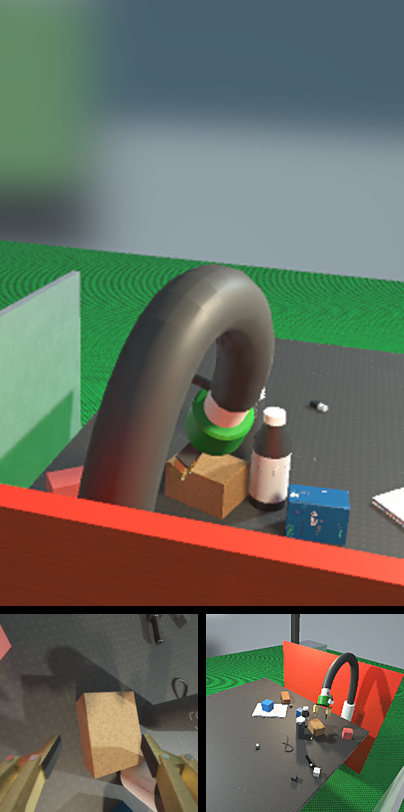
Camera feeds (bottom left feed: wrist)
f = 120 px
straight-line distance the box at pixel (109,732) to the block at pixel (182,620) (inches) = 14
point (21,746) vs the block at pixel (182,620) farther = block at pixel (182,620)
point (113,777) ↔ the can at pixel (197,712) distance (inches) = 6
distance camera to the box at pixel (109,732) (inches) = 6
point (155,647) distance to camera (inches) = 11
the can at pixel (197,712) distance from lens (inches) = 6
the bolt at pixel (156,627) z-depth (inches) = 10
